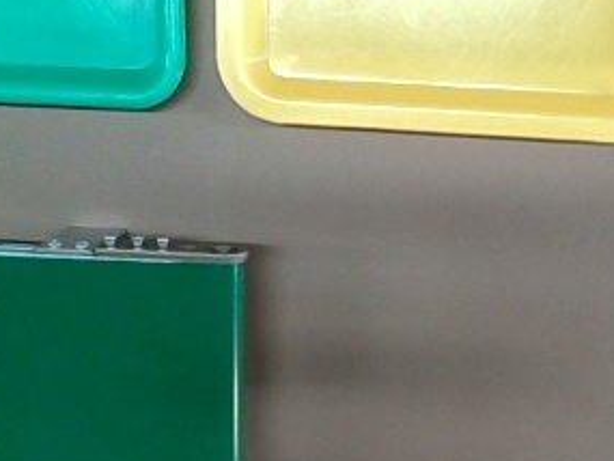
the surface at column 584, row 395 depth:
52.8 cm
measured distance the surface at column 218, row 78 to the surface at column 82, row 429:
22.1 cm
the surface at column 169, row 416 depth:
48.6 cm
camera range to the surface at column 410, row 42:
49.7 cm
the surface at column 574, row 65 range from camera:
48.9 cm
